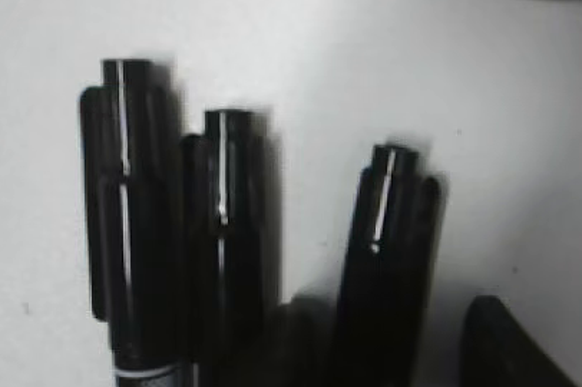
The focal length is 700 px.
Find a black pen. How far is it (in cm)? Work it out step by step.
Position in the image: (132, 228)
Edge pixels: (88, 262), (177, 257)
Span in pixels = sqrt((177 - 88)^2 + (262 - 257)^2) = 89 px
Physical span: about 1.3 cm
Distance = focal length * physical span / span in pixels = 700 * 1.3 / 89 = 10.2 cm
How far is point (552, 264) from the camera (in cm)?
10.7
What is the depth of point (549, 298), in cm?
10.9
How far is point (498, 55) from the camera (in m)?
0.102
